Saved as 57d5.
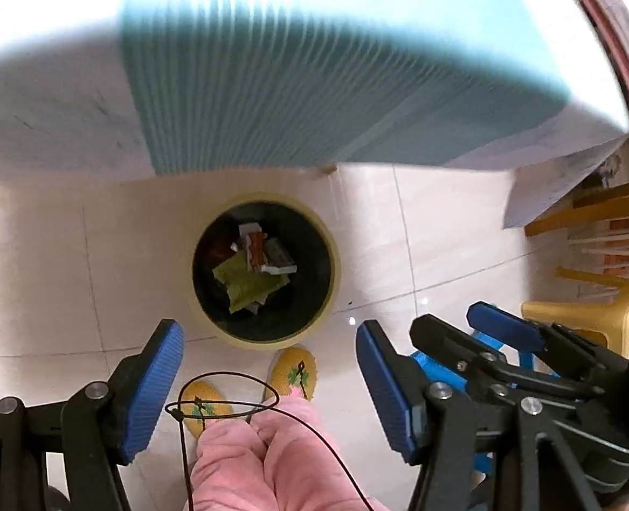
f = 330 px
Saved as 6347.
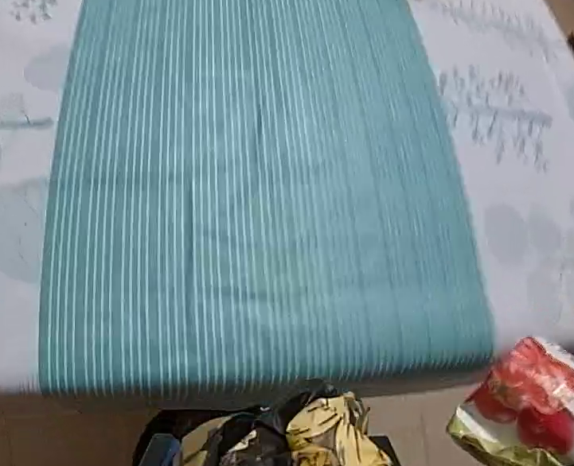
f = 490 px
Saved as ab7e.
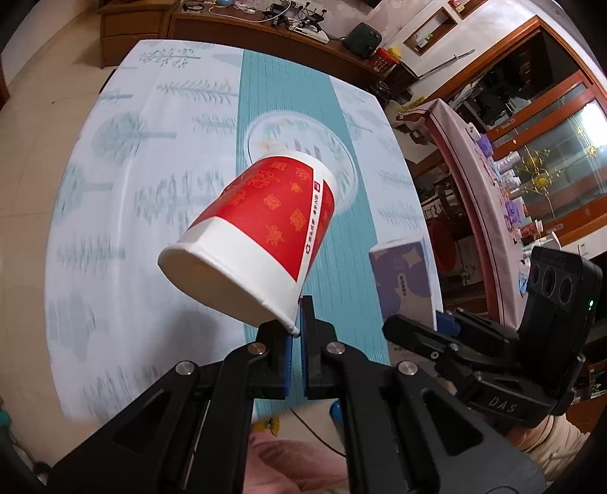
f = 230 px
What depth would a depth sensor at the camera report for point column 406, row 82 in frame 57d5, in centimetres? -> 11.8 cm
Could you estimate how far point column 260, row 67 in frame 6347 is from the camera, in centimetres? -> 28.7 cm
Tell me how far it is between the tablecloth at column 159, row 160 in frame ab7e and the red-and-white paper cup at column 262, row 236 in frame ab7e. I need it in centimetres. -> 23.6 cm
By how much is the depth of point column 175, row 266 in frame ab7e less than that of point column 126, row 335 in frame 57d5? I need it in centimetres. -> 54.4 cm
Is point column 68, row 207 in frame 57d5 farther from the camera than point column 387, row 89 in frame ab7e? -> no
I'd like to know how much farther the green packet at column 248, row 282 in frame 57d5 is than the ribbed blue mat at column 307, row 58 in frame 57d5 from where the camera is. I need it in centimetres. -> 53.9 cm
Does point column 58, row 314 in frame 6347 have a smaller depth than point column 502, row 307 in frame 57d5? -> yes
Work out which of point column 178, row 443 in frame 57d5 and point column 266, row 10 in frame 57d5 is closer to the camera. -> point column 266, row 10 in frame 57d5
